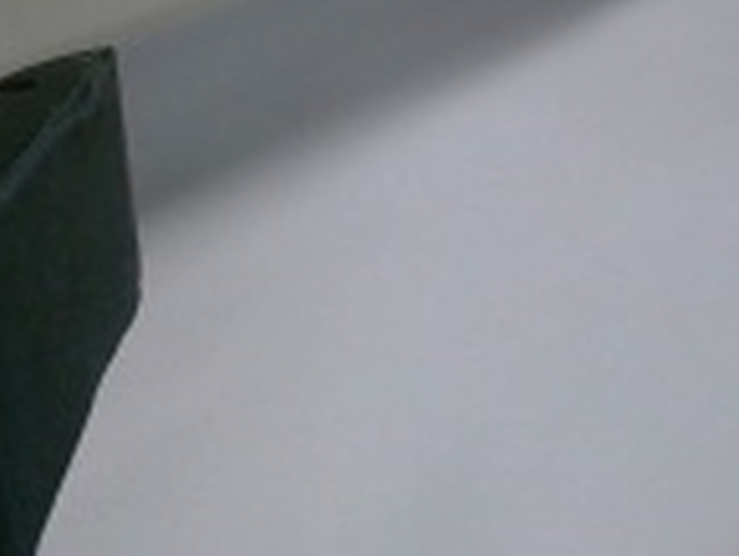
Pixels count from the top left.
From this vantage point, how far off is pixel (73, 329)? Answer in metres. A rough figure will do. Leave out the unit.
0.09

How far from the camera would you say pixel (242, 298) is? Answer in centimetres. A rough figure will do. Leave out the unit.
25

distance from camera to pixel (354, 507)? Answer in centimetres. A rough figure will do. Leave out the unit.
24

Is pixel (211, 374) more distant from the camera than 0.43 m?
No

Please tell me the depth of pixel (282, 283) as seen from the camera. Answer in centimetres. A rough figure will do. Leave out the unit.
25

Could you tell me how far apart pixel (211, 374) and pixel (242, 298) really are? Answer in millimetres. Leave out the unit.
20

